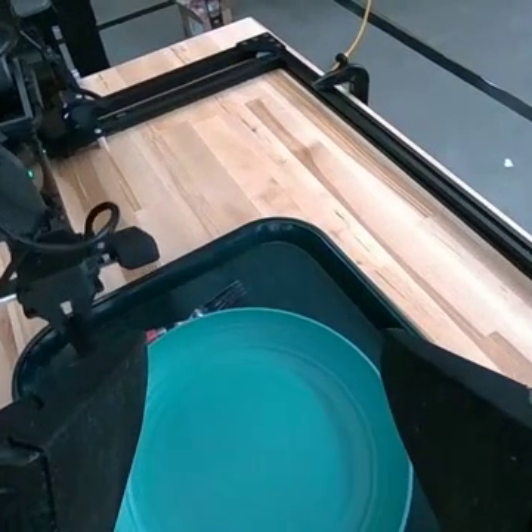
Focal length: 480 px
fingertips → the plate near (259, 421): 0.328 meters
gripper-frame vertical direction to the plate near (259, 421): down
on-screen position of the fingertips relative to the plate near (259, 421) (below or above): above
